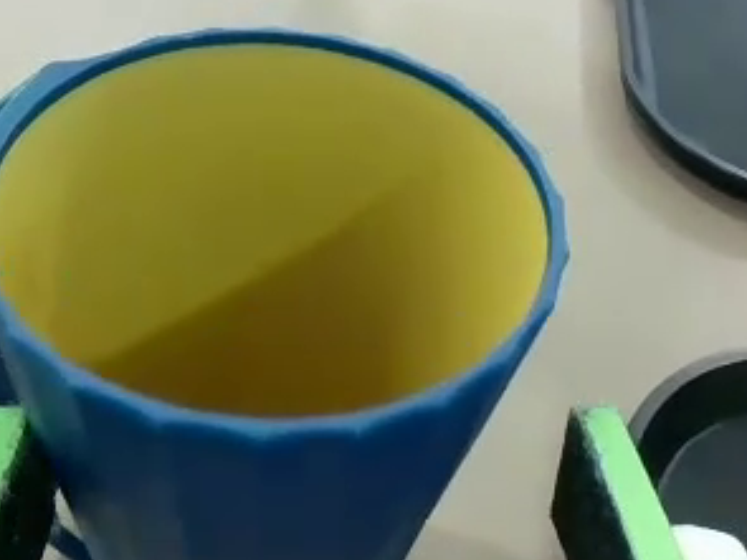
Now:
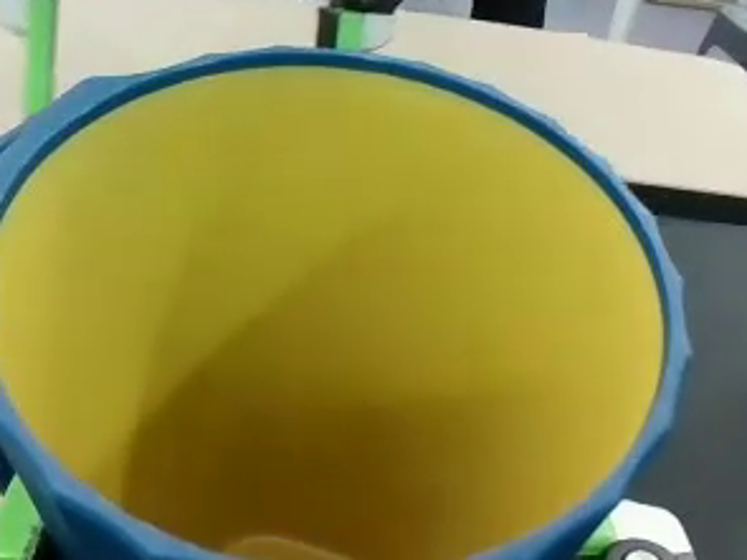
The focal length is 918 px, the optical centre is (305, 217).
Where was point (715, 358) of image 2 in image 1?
out of view
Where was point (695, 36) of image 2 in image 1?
out of view
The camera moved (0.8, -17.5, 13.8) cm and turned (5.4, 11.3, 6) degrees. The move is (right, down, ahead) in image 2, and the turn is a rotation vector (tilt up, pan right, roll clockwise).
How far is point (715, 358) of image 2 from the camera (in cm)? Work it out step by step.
In image 1: out of view, so can't triangulate
Depth by eye ~ 37.6 cm
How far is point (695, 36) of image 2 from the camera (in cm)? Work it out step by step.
In image 1: out of view, so can't triangulate
Depth by eye ~ 267.2 cm
